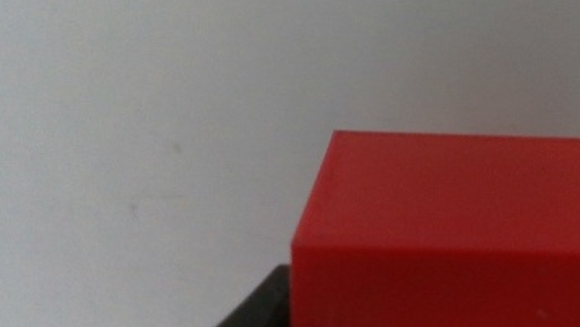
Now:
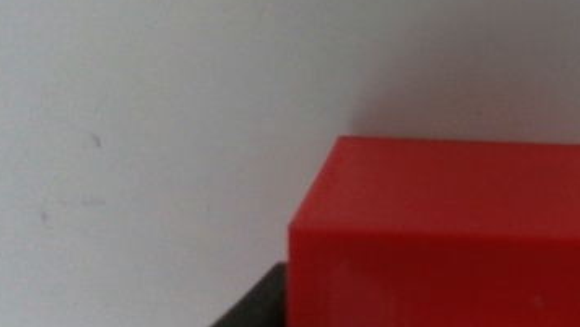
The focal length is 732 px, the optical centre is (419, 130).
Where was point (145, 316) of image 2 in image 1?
[210, 289]
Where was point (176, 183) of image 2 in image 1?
[238, 181]
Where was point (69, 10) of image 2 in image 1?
[161, 47]
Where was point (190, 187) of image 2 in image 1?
[249, 185]
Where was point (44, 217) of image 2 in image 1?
[134, 208]
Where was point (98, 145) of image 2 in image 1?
[179, 151]
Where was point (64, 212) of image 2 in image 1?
[150, 204]
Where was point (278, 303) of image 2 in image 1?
on the gripper
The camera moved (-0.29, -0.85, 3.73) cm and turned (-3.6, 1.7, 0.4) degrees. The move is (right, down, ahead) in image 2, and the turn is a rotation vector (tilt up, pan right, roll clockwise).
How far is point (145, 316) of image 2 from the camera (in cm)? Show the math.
In image 1: (210, 289)
Lens distortion: small
Corrected for the turn = (210, 289) rotated by (3.6, -1.7, -0.4) degrees = (190, 244)
Disparity in y = 244 - 316 = -72 px
Pixels from centre = 244 - 130 = 114 px
Depth = (focal length × move down - pixels from centre × move ahead) / disparity = (732 × (-0.85) - 114 × 3.73) / (-72) = (-622.2 - 425.22) / (-72) = -1047.42 / (-72) = 14.5 cm
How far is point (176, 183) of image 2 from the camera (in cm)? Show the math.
In image 1: (238, 181)
Lens distortion: small
Corrected for the turn = (238, 181) rotated by (3.6, -1.7, -0.4) degrees = (215, 136)
Disparity in y = 136 - 183 = -47 px
Pixels from centre = 136 - 130 = 6 px
Depth = (focal length × move down - pixels from centre × move ahead) / disparity = (732 × (-0.85) - 6 × 3.73) / (-47) = (-622.2 - 22.38) / (-47) = -644.58 / (-47) = 13.7 cm
